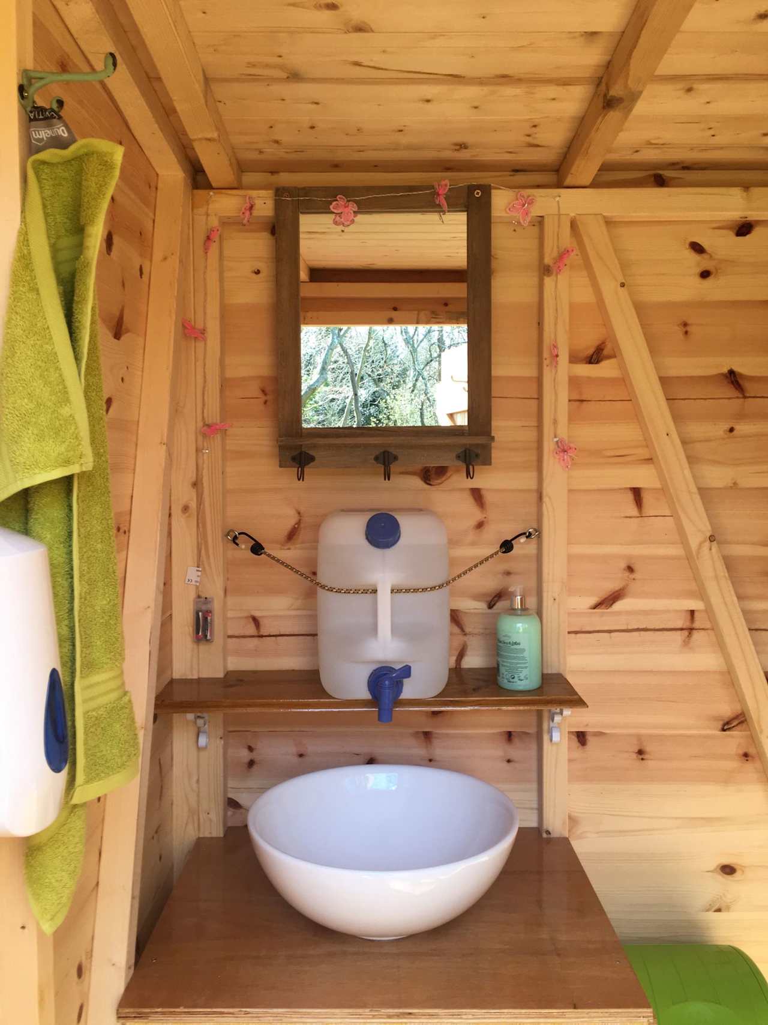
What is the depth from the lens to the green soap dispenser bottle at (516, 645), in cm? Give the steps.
Opposite edges: (518, 587), (518, 691)
True size across the view ≈ 18.7 cm
Size in the image = 691 − 587 = 104 px
Focal length ≈ 780 px
Distance from the camera = focal length × true size ÷ size in the image = 780 × 18.7 ÷ 104 = 140.2 cm
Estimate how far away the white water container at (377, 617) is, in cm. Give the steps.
Opposite edges: (369, 511), (369, 699)
True size across the view ≈ 33.5 cm
Size in the image = 699 − 511 = 188 px
Distance from the camera = focal length × true size ÷ size in the image = 780 × 33.5 ÷ 188 = 139.0 cm
